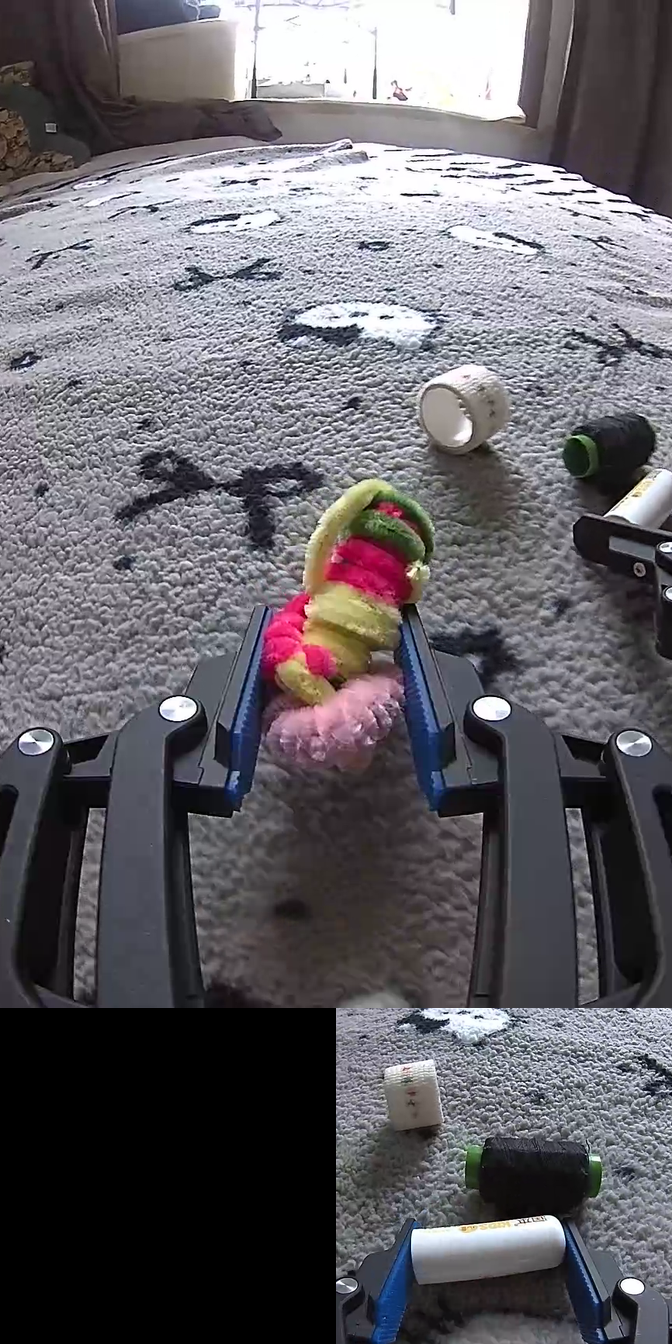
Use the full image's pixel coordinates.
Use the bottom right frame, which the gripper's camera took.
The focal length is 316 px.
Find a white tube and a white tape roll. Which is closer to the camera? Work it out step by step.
White tube: at (487, 1246), depth ~ 10.2 cm
White tape roll: at (414, 1100), depth ~ 14.5 cm
Depths: 10.2 < 14.5
Closer: white tube
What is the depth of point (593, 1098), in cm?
17.0
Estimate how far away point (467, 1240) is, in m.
0.103
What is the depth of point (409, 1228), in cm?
11.0
